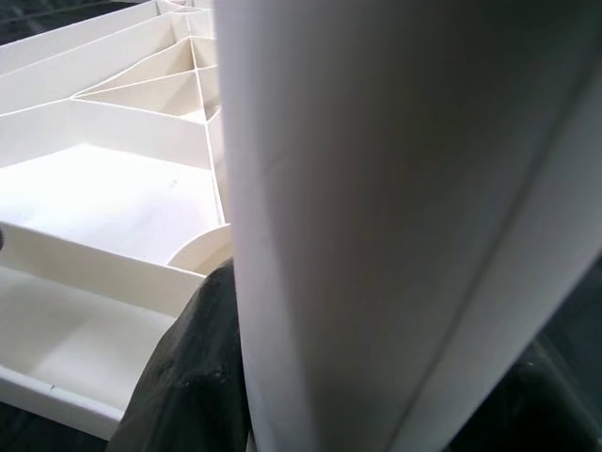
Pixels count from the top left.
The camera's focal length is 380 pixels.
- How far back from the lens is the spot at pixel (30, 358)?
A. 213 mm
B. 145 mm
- B
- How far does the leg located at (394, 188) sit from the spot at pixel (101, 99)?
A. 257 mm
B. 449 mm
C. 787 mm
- A
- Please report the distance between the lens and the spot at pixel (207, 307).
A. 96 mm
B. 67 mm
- B
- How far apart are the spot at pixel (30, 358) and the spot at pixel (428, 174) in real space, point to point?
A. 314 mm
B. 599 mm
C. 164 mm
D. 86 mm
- C
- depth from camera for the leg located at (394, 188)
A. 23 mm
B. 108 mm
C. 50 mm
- C
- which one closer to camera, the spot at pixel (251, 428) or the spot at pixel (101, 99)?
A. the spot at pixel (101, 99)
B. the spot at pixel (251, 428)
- B
